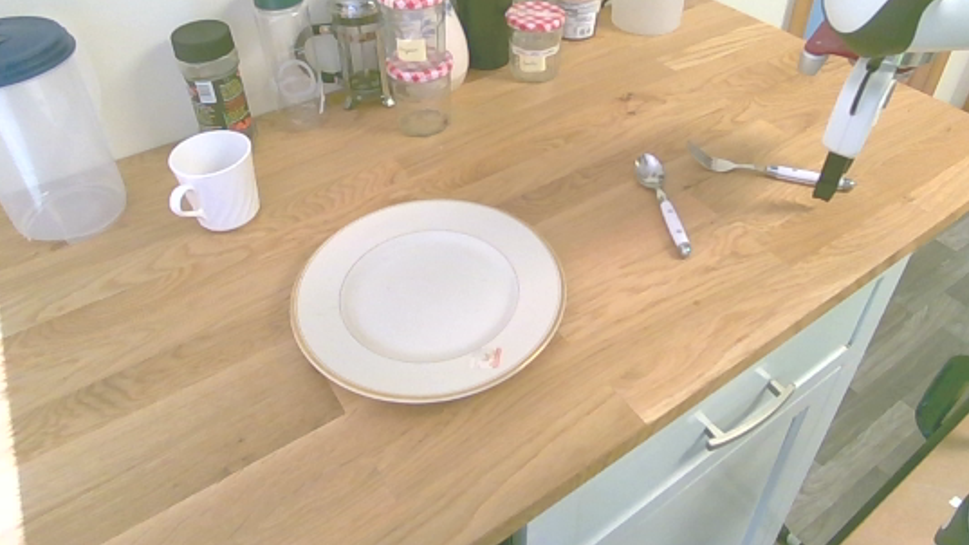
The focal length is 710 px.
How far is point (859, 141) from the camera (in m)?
0.656
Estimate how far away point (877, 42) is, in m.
0.537
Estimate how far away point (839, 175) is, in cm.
74.0
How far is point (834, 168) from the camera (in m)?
0.738
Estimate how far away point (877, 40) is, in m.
0.536
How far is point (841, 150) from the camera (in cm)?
66.9
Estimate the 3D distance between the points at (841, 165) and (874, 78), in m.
0.115
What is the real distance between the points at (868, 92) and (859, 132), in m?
0.038
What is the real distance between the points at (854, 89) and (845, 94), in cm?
0.9
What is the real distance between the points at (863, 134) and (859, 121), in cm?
1.3
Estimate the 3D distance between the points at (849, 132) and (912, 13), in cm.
17.1
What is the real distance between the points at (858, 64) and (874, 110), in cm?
5.5
